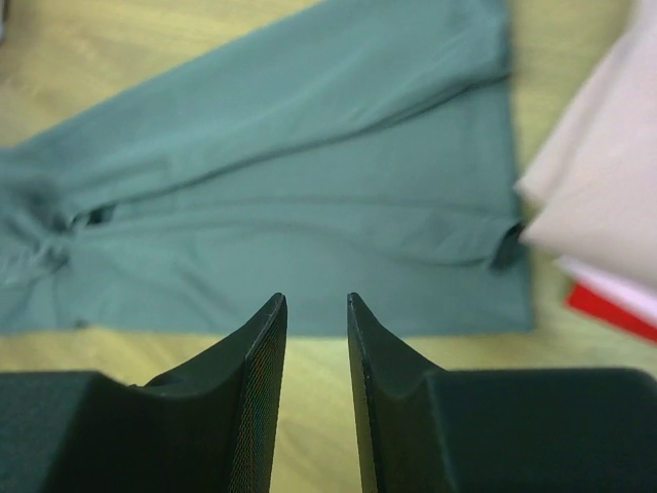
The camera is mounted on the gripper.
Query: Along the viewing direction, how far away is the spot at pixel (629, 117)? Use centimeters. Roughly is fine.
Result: 15
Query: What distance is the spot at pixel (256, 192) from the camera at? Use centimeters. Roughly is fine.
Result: 30
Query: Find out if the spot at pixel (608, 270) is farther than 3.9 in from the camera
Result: yes
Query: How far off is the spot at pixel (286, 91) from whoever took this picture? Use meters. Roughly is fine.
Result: 0.29
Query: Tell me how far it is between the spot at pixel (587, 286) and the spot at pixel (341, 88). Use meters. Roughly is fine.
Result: 0.19
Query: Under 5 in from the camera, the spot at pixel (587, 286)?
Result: no
